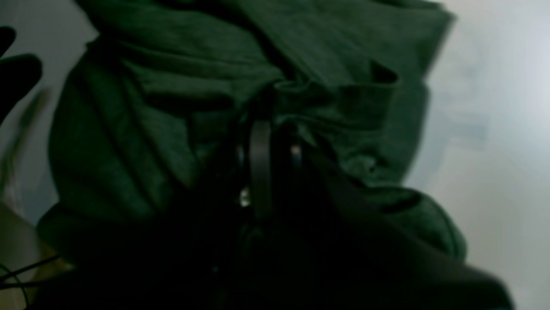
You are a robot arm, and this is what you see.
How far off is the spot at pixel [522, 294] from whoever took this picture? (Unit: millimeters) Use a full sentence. Measured from the camera, the spot at pixel [522, 294] is 115 mm away.
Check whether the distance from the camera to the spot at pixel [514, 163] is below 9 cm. No
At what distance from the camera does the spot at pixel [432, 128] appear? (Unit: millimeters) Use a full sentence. The camera is separated from the spot at pixel [432, 128] by 125 mm.
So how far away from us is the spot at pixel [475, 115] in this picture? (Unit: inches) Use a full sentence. The spot at pixel [475, 115] has a depth from the camera of 4.8 in.
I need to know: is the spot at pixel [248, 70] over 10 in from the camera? No
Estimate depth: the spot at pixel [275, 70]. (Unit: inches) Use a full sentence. In camera coordinates, the spot at pixel [275, 70] has a depth of 5.0 in.
